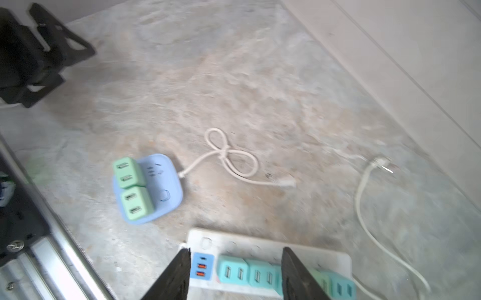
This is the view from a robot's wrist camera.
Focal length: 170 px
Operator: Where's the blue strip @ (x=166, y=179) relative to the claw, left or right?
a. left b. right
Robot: a
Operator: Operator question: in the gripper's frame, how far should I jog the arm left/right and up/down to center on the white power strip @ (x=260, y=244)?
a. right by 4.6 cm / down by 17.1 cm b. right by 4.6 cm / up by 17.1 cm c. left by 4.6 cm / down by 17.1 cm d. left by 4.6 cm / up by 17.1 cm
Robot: a
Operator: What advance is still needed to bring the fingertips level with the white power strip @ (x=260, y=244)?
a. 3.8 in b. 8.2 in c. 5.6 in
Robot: c
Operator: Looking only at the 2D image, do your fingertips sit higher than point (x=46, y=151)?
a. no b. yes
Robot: a
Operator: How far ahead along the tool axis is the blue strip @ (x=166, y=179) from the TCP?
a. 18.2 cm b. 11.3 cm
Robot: a
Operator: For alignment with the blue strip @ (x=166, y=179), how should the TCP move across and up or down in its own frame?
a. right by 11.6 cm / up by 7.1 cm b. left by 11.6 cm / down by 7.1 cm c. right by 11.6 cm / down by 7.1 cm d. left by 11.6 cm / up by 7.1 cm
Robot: b
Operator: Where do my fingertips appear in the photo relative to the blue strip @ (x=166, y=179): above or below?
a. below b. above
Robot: a
